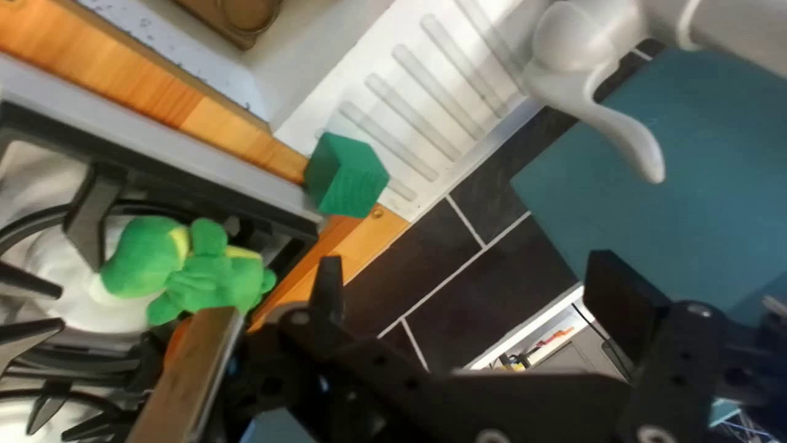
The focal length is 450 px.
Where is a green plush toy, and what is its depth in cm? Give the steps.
Position in the image: (209, 274)
Opposite edges: (150, 323), (221, 226)
Size in pixels = sqrt((221 - 150)^2 + (323 - 226)^2) = 120 px
Real size ≈ 5.4 cm
Depth = focal length * real size / size in pixels = 450 * 5.4 / 120 = 20.2 cm
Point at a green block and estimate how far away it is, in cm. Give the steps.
Position in the image: (345, 176)
Opposite edges: (328, 213), (362, 142)
Size in pixels = sqrt((362 - 328)^2 + (213 - 142)^2) = 79 px
Real size ≈ 4.0 cm
Depth = focal length * real size / size in pixels = 450 * 4.0 / 79 = 22.8 cm
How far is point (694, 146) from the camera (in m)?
0.171
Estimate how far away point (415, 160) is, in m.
0.254
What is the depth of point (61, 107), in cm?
16.0
